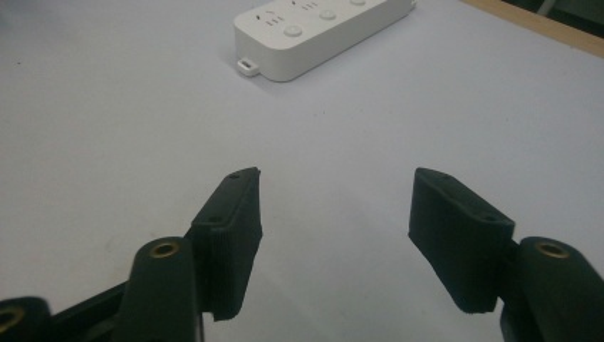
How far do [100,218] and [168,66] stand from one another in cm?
14.9

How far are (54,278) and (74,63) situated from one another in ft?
0.64

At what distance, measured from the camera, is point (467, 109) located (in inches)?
10.06

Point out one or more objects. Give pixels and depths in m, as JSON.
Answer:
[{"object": "power strip", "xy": [321, 33], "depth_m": 0.255}]

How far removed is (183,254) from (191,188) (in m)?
0.14

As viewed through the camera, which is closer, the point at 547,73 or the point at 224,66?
the point at 224,66

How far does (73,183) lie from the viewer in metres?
0.19

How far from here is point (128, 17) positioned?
31.4cm

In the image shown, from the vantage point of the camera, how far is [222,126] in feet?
0.75

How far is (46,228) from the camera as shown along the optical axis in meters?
0.17

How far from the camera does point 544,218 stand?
7.68 inches

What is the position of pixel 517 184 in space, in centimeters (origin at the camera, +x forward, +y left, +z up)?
(21.1, -14.8, -0.9)

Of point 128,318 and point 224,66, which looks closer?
point 128,318

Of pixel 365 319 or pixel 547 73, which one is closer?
pixel 365 319

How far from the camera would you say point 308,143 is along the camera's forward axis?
0.22m

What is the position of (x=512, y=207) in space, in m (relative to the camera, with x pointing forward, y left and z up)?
(0.198, -0.136, -0.024)

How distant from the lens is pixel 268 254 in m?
0.17

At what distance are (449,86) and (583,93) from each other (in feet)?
0.41
